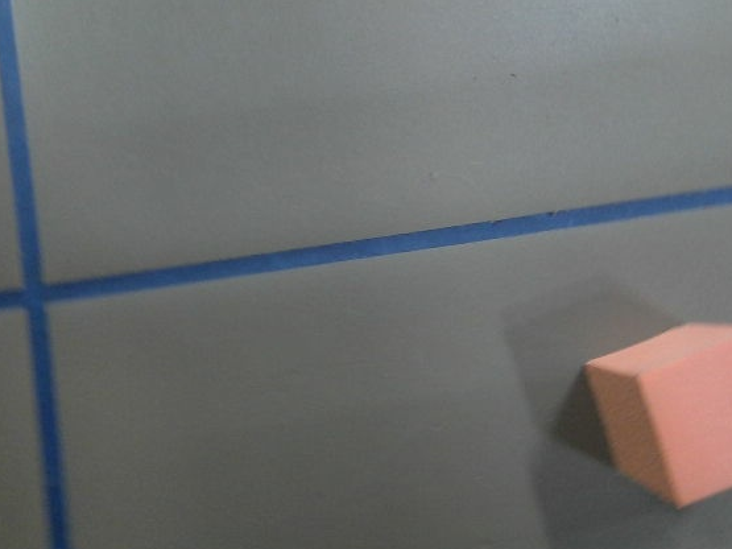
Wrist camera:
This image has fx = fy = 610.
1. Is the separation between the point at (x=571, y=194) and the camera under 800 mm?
yes
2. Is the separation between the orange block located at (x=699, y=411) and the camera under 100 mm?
no
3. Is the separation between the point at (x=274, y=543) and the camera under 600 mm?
yes
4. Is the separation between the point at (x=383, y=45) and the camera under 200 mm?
no
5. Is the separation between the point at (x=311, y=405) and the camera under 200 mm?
no
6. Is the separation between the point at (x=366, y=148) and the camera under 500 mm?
yes
